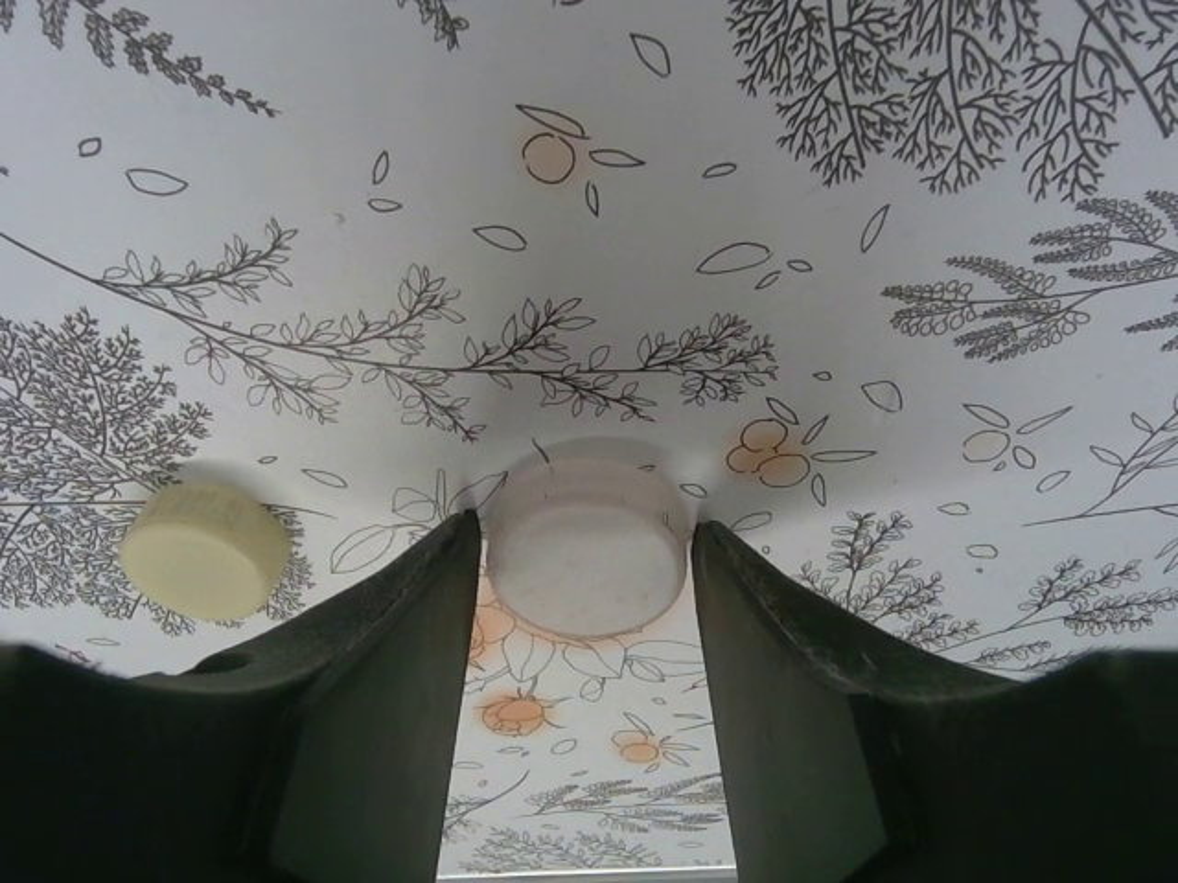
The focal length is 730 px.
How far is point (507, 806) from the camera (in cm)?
22.6
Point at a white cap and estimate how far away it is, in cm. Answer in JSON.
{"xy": [589, 552], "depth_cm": 13.9}
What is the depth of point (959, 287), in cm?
11.4
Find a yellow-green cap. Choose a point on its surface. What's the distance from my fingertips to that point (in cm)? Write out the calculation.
Where the fingertips would meet: at (584, 531), depth ≈ 14.9 cm
Yellow-green cap: at (203, 549), depth ≈ 14.1 cm
Ahead = object depth − fingertip depth = 14.1 − 14.9 = -0.8 cm
Right of the fingertips ≈ -7.4 cm
Down from the fingertips ≈ 0.2 cm
Total distance = √(ahead² + right² + down²) = √((-0.8)² + (-7.4)² + 0.2²) = 7.4 cm
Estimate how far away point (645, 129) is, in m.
0.101
